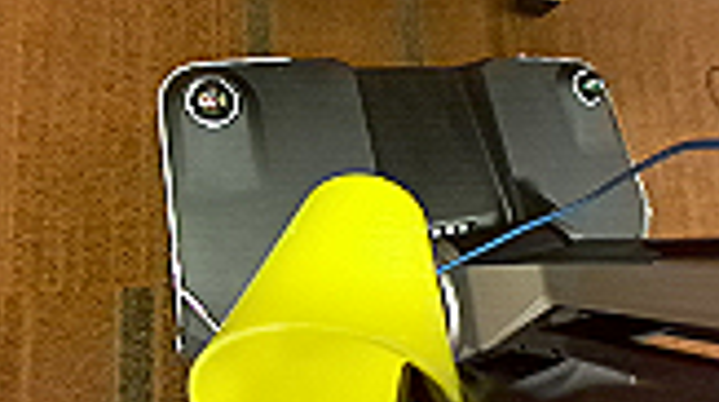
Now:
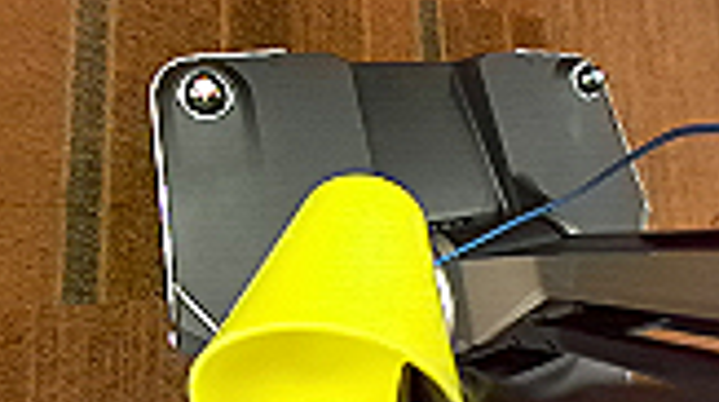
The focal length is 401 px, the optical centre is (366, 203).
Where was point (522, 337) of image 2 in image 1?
[526, 342]
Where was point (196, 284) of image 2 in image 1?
[201, 286]
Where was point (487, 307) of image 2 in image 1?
[492, 312]
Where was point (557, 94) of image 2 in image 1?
[560, 101]
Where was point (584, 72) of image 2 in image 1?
[585, 79]
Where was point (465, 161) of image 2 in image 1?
[469, 167]
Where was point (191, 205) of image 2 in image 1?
[197, 209]
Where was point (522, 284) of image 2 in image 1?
[527, 291]
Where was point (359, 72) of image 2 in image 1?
[364, 79]
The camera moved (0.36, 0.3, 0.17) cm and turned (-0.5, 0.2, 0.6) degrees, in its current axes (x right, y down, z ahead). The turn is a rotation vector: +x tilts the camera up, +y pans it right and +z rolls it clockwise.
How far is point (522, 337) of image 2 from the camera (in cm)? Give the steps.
Match in image 1: (526, 342)
Lens distortion: small
With the camera's turn undone = (526, 342) rotated by (0.5, -0.2, -0.6) degrees = (525, 336)
Parallax in x = 525 - 522 = 3 px, too small to triangulate
Depth by eye ≈ 29.8 cm
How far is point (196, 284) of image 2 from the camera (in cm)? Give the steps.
Match in image 1: (201, 286)
Lens distortion: small
With the camera's turn undone = (201, 286) rotated by (0.5, -0.2, -0.6) degrees = (201, 284)
Parallax in x = 201 - 196 = 5 px, too small to triangulate
Depth by eye ≈ 43.3 cm
